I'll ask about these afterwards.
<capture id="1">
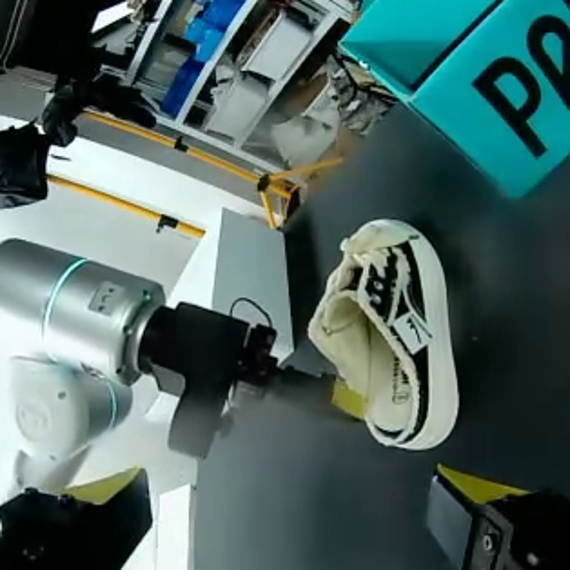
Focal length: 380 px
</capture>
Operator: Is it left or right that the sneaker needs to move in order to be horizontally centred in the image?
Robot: left
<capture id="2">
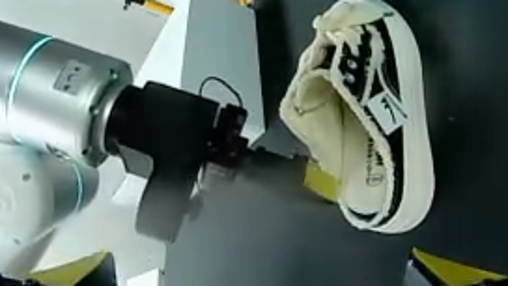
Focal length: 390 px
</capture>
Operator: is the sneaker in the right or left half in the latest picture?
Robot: right
